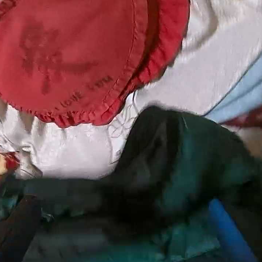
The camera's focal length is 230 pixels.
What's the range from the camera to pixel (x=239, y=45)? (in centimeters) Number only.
26.5

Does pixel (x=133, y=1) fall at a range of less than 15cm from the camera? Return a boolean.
false

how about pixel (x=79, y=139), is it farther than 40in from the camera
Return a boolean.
false

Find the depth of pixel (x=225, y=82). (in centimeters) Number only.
27.5

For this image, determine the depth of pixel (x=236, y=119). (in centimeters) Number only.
27.4

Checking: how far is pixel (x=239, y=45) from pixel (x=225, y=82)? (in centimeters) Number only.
5.6

